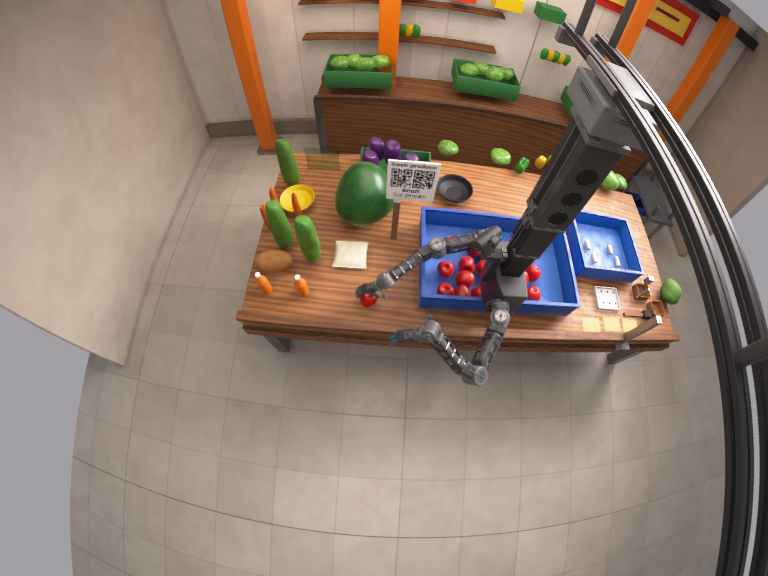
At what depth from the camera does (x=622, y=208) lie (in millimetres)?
2600

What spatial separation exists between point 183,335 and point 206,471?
49.44 inches

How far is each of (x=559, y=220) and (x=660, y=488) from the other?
3.290m

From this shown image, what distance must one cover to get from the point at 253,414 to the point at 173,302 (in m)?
1.395

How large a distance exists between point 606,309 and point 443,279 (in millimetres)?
1262

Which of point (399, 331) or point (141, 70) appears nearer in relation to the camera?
point (399, 331)

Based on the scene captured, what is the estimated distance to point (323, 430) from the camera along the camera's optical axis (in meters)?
2.535

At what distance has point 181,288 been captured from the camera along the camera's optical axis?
9.851ft

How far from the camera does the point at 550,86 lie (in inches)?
119.77

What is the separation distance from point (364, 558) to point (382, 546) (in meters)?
0.179

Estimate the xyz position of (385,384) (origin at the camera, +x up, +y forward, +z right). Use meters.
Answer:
(-0.785, 2.714, 0.012)

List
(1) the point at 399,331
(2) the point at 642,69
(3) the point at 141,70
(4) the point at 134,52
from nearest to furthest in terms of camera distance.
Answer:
(1) the point at 399,331 → (4) the point at 134,52 → (3) the point at 141,70 → (2) the point at 642,69

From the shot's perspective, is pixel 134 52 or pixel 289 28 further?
pixel 289 28

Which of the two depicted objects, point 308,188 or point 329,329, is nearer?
point 329,329

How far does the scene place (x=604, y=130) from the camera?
741 mm

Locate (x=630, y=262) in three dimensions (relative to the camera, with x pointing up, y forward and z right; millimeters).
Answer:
(206, 2267, 1989)

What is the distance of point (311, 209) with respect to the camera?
95.31 inches

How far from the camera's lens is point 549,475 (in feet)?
7.830

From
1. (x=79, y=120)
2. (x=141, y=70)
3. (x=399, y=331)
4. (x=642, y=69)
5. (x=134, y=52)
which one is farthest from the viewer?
(x=642, y=69)

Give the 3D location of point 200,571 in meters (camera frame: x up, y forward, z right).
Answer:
(-2.405, 1.902, -1.557)

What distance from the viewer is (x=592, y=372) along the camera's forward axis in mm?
2778

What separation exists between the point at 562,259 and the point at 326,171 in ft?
6.246

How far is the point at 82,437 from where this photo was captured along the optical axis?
2267 mm
